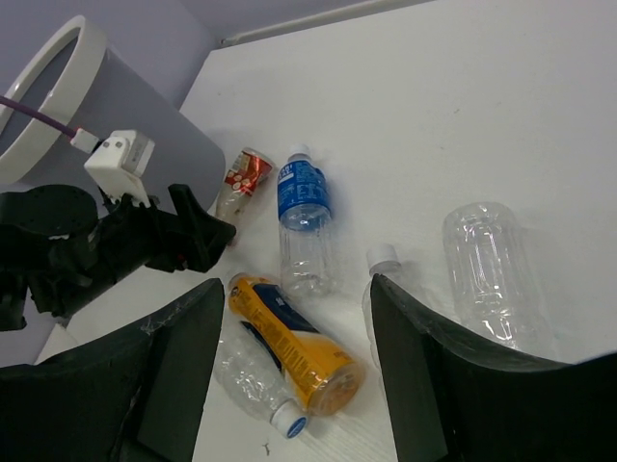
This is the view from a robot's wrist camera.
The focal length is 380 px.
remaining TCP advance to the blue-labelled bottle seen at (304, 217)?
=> 22.3 cm
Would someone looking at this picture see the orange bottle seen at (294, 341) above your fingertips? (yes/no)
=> no
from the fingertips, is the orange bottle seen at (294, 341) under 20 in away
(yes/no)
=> yes
